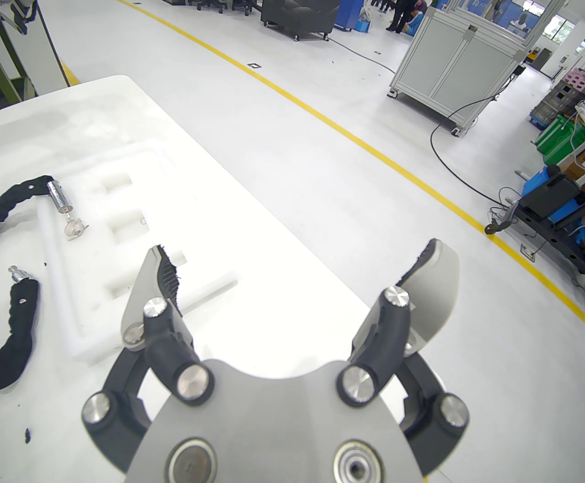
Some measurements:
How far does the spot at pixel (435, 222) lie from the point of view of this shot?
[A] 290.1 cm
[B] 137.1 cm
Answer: B
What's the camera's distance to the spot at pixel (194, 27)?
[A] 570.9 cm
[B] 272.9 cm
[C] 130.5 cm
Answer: B
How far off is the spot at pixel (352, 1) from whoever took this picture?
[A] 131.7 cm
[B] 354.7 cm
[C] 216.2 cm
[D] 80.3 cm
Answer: B
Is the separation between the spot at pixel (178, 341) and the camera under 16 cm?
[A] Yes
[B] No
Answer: A
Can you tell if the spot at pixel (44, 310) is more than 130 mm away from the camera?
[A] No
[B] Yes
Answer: B
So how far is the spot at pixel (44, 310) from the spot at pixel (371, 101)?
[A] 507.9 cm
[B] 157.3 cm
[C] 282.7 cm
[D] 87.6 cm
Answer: C
